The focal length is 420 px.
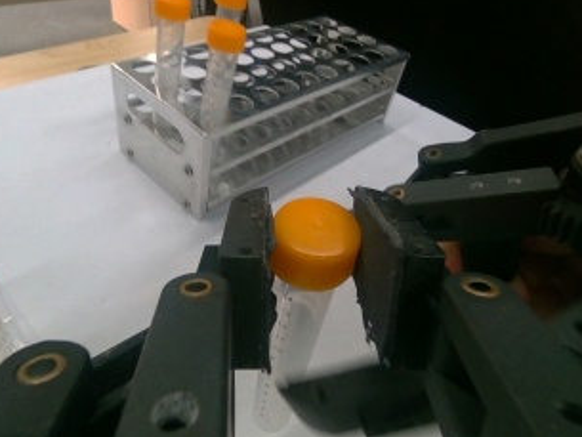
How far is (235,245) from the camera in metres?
0.080

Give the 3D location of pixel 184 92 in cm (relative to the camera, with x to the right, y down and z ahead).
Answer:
(-7.0, -8.2, 26.7)

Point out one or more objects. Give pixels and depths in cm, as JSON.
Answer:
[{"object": "orange cap", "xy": [315, 241], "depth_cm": 9.3}]

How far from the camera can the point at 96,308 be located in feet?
0.744

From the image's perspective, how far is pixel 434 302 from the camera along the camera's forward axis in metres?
0.078

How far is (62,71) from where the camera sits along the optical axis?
1.412 feet

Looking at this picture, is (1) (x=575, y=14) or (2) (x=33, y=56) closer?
(2) (x=33, y=56)

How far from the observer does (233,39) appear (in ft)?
0.713

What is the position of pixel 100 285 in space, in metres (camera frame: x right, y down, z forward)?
(-0.112, 0.039, 0.238)

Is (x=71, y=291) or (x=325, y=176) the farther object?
(x=325, y=176)

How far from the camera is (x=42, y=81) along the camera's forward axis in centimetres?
37.5

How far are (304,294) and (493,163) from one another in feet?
0.253

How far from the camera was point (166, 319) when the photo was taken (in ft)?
0.205

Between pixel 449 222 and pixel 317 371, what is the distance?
5.33 inches

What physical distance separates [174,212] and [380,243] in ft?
0.744

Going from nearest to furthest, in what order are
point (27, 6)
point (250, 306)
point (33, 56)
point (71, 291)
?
point (250, 306)
point (71, 291)
point (33, 56)
point (27, 6)

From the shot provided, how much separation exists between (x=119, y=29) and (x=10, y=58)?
1.924 metres

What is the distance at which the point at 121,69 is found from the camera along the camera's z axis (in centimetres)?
27.5
